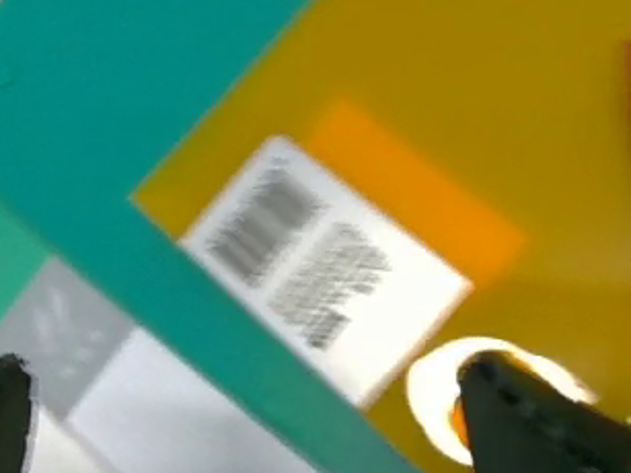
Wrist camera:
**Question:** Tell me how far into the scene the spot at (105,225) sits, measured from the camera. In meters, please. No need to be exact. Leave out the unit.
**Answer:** 0.25

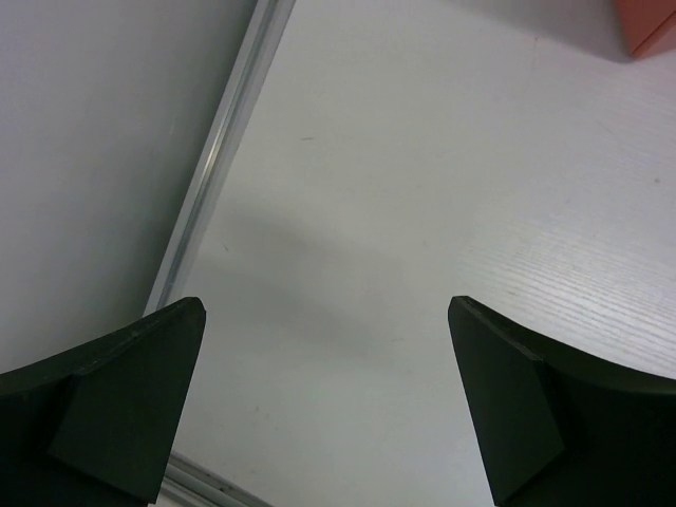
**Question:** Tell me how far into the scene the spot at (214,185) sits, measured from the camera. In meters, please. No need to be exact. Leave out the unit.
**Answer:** 0.33

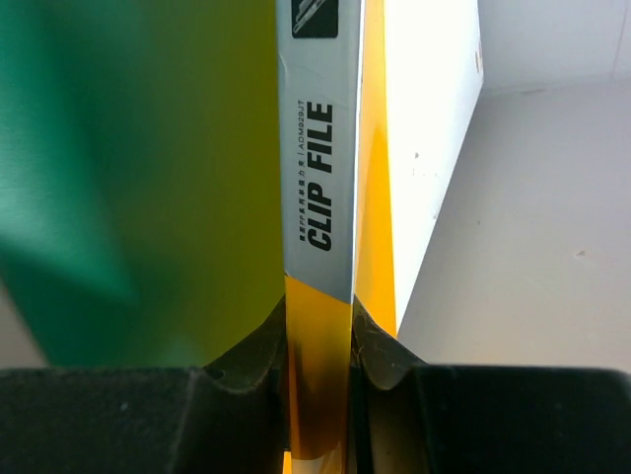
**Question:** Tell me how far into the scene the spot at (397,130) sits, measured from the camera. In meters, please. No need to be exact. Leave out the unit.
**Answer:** 0.32

